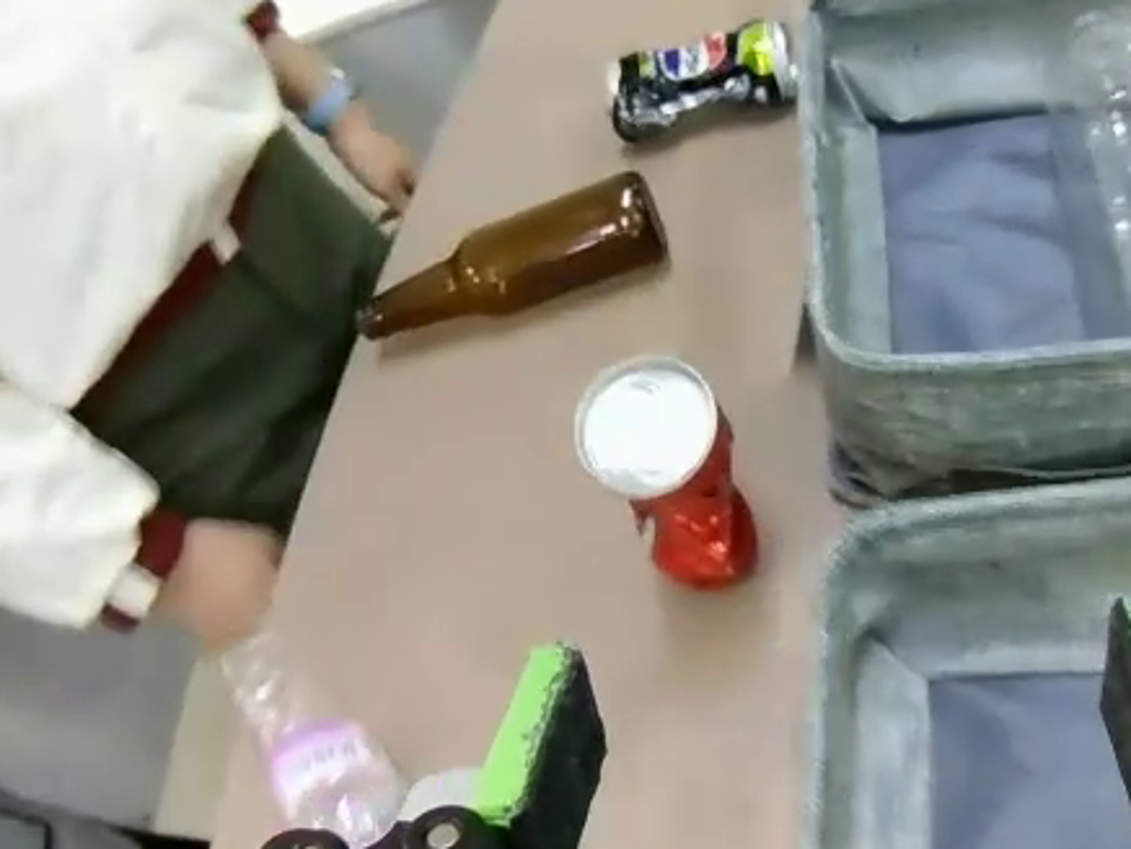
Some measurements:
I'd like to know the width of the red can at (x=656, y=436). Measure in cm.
4.2 centimetres
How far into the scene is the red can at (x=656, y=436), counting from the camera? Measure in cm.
32.6 centimetres
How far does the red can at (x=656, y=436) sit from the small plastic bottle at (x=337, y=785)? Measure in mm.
207 millimetres
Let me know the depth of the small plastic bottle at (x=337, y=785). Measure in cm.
35.8 centimetres
